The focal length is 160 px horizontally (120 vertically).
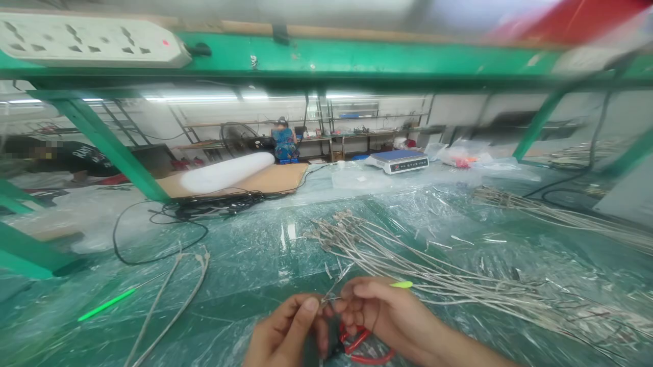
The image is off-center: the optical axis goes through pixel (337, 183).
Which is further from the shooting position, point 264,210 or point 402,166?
point 402,166

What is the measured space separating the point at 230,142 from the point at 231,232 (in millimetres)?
1150

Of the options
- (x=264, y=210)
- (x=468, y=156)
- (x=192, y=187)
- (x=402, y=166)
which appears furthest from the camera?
(x=468, y=156)

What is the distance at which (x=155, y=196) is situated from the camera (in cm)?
61.6

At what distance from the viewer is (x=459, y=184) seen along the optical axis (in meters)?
0.72

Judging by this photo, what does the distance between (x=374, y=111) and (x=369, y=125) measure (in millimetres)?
461

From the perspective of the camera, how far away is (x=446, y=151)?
39.91 inches

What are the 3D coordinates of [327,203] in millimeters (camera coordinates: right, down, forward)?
(-40, 103, 621)

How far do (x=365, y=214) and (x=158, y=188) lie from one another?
0.82 metres

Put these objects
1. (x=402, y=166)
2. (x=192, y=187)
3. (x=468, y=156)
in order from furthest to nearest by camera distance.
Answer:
(x=468, y=156) > (x=402, y=166) > (x=192, y=187)

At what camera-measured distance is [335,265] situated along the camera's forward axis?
34.9 cm

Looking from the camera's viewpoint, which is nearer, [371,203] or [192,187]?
[371,203]

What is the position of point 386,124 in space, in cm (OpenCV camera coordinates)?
(106.0, -169.3, 346.1)

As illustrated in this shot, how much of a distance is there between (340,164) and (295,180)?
339mm

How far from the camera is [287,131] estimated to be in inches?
93.92

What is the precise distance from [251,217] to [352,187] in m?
0.44

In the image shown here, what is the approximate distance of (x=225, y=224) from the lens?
1.690 ft

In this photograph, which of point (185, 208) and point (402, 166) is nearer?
point (185, 208)

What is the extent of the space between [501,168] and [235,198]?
126.7 centimetres

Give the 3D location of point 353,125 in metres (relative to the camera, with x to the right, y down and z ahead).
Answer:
(0.320, -1.578, 3.296)

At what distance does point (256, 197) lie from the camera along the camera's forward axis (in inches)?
25.73

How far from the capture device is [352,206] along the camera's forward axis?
58.2 cm

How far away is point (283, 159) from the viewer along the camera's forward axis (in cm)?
241.9
